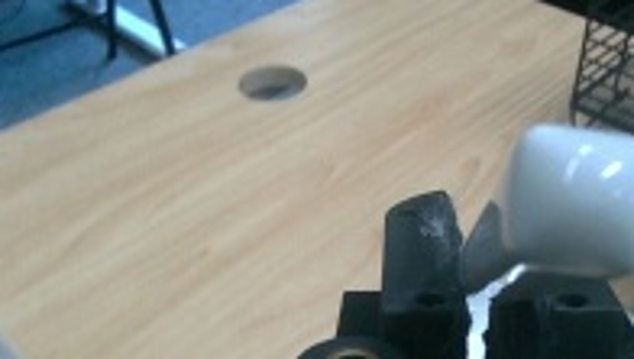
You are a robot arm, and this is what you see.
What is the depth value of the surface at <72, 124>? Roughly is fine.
0.50 m.

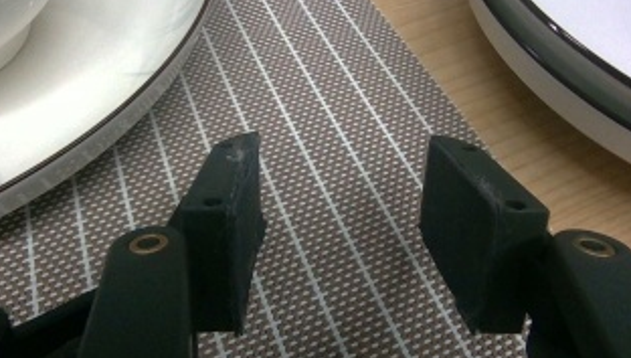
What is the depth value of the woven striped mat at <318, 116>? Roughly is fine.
0.14 m.

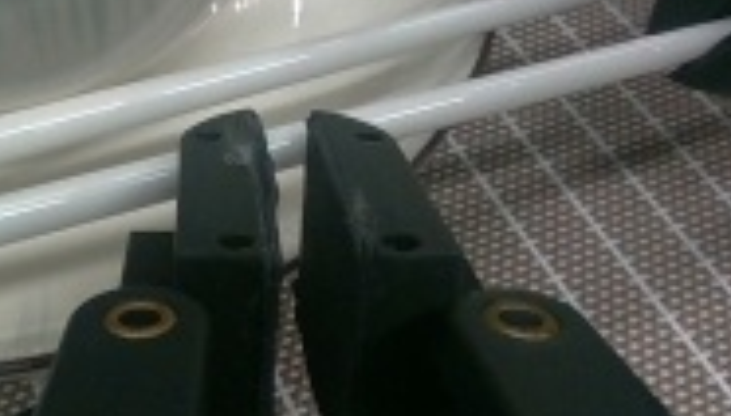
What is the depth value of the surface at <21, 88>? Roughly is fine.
0.10 m.

